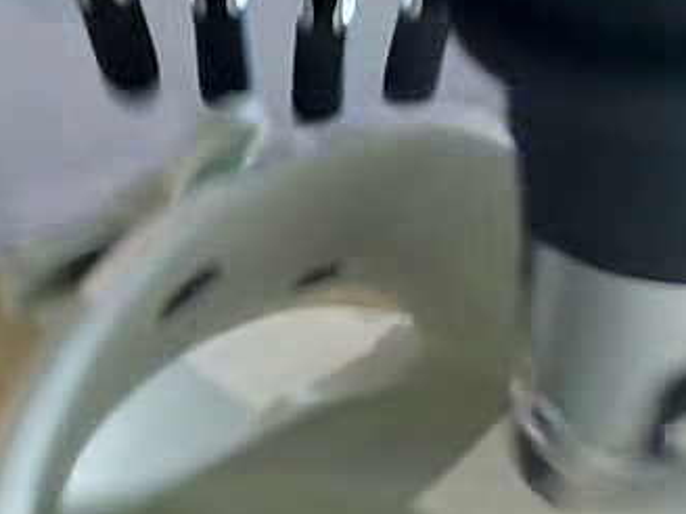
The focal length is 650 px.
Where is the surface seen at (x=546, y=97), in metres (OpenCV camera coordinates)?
(0.019, -0.015, 0.064)

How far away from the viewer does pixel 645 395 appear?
0.277 feet

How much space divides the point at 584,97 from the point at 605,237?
0.055ft

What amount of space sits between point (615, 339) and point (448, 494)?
2.97 inches

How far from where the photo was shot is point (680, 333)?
0.076 m

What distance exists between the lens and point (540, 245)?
3.07 inches

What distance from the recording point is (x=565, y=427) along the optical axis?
0.094m

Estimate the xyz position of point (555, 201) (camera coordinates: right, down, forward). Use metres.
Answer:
(0.022, -0.006, 0.072)

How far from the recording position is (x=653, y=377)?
8.2cm

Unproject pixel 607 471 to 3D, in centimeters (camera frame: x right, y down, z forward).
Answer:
(3.8, 3.1, 9.7)

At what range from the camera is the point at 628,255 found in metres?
0.072

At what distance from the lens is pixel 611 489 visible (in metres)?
0.103

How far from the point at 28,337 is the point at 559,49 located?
0.137 m

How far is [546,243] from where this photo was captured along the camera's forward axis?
3.02 inches

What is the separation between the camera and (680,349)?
78mm
